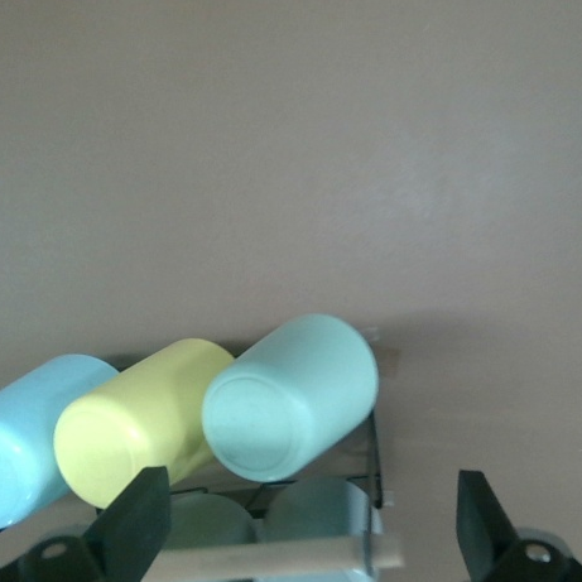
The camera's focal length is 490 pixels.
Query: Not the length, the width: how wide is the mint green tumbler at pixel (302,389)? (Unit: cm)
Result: I'd estimate 5.9 centimetres.
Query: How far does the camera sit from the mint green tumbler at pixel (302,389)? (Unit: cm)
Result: 21.7 centimetres.
